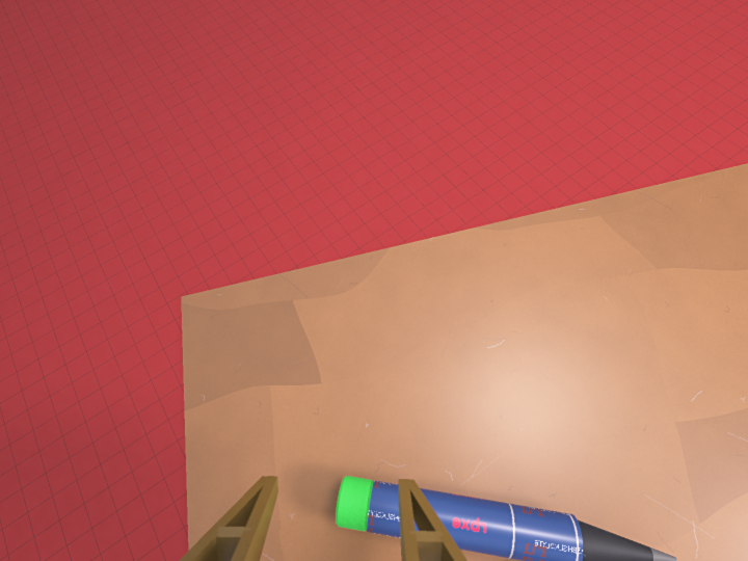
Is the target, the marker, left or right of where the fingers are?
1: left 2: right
2: right
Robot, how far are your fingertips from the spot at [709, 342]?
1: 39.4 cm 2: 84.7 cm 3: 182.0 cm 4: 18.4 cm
4: 18.4 cm
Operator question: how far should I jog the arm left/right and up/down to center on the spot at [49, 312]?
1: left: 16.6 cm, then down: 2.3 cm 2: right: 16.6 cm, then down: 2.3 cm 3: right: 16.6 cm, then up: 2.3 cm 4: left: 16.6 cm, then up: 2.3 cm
4: left: 16.6 cm, then up: 2.3 cm
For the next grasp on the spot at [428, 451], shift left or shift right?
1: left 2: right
2: right
